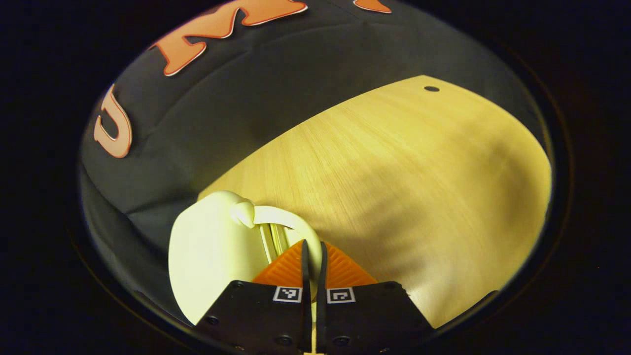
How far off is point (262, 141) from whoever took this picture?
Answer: Looks like 413 millimeters.
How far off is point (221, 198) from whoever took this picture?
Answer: Looks like 161 millimeters.
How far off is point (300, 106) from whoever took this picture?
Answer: Looks like 355 millimeters.
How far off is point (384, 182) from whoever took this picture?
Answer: Looks like 212 millimeters.
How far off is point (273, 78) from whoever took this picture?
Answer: Looks like 260 millimeters.
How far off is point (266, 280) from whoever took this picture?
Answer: Looks like 76 millimeters.
